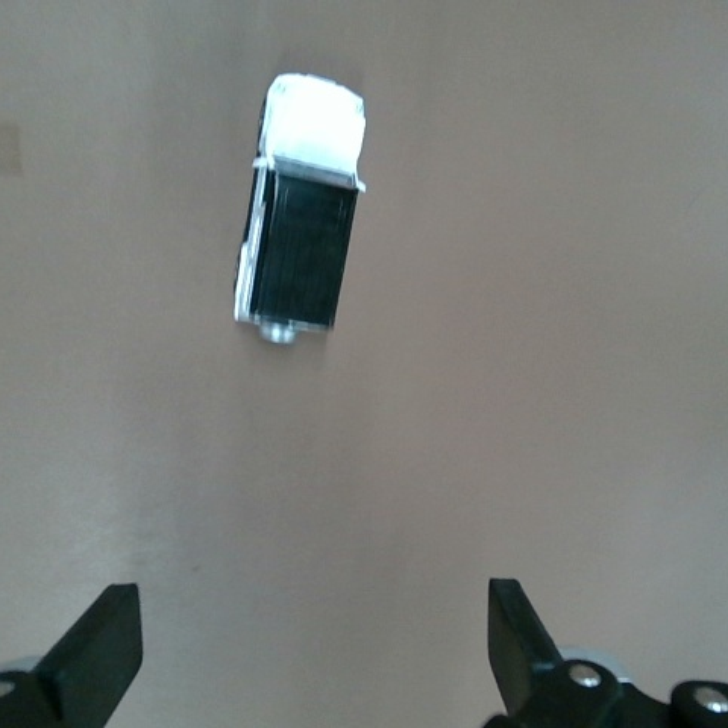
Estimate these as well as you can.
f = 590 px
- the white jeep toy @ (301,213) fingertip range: 18.5 centimetres.
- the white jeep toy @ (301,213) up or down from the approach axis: Up.
